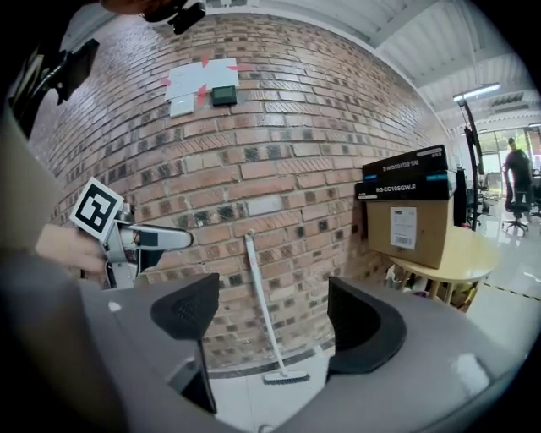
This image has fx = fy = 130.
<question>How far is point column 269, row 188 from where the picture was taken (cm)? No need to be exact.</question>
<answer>Approximately 42 centimeters</answer>
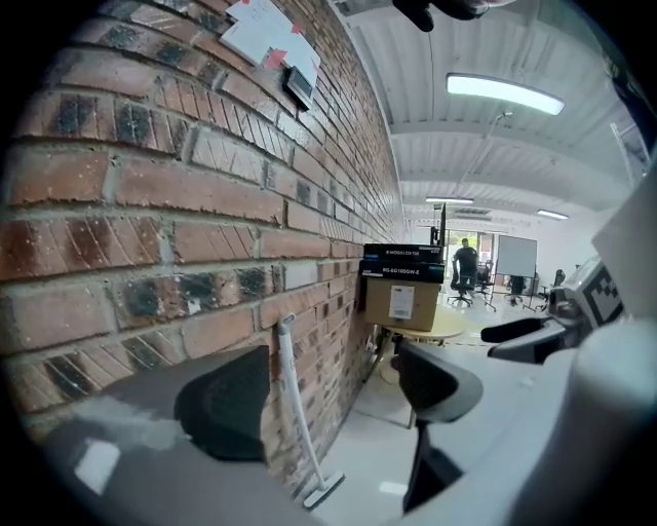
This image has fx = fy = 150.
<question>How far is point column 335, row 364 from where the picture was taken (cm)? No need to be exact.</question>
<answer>Approximately 55 centimeters</answer>
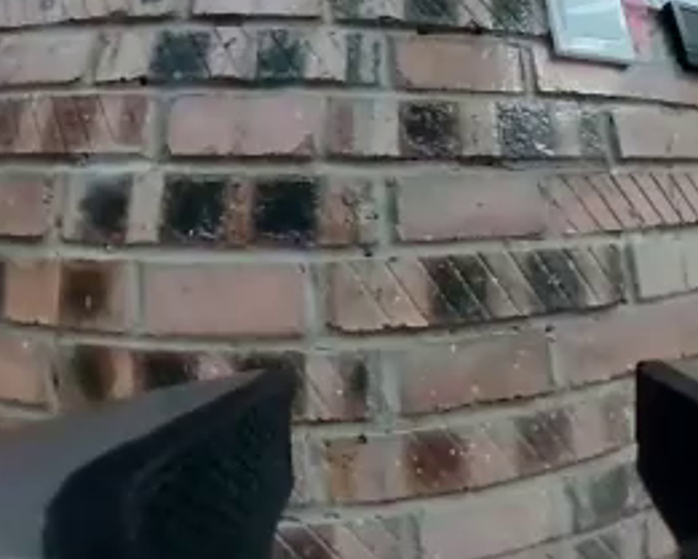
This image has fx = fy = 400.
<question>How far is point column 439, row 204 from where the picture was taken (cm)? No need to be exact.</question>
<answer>Approximately 28 centimeters</answer>
